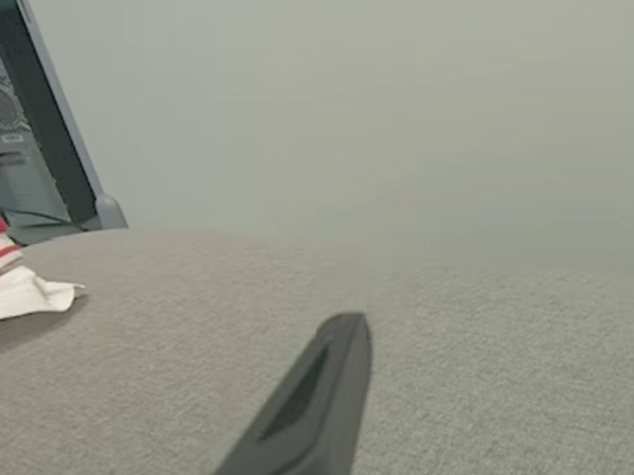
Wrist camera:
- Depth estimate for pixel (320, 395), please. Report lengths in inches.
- 3.5 inches
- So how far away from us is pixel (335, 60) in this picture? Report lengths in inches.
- 29.5 inches
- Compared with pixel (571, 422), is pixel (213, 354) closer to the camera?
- no
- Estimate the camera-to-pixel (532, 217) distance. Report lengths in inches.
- 26.4 inches
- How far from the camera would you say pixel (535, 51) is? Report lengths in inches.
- 23.6 inches
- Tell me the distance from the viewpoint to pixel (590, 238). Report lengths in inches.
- 25.0 inches
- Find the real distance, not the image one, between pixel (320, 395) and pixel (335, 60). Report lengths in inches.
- 26.9 inches
